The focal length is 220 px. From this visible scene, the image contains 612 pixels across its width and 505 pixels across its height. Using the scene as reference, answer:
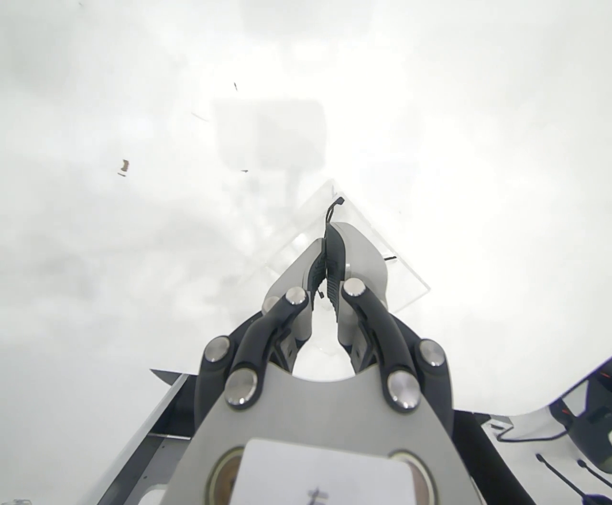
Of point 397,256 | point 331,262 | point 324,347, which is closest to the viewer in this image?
point 331,262

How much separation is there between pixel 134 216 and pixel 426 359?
0.657 ft

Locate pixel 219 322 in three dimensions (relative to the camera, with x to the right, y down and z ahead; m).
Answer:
(-0.102, 0.083, 0.205)

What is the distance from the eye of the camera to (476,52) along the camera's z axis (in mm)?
121

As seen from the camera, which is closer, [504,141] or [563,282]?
[504,141]

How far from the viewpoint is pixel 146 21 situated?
11.1cm

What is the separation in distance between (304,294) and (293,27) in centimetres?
13.8

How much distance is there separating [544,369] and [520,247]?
0.20 metres

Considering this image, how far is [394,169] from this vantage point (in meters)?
0.15

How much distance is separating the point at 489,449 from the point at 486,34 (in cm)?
96.6

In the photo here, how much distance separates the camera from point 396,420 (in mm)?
53

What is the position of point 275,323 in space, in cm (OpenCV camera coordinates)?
(-1.7, 3.0, 7.4)

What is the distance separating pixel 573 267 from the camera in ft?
0.63

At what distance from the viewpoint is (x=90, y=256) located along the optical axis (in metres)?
0.17

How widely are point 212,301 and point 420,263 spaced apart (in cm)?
19.0

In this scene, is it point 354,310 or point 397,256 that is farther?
point 397,256

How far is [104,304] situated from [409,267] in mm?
270

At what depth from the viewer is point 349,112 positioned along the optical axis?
0.13 metres

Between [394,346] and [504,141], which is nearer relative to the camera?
[394,346]

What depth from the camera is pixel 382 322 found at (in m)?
0.07

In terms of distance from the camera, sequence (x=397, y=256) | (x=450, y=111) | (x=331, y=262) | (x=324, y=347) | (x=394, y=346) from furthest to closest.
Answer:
(x=324, y=347) → (x=397, y=256) → (x=450, y=111) → (x=331, y=262) → (x=394, y=346)

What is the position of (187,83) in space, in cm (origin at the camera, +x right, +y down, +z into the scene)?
(-7.9, -8.8, 12.3)

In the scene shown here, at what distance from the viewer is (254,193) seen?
0.15 meters
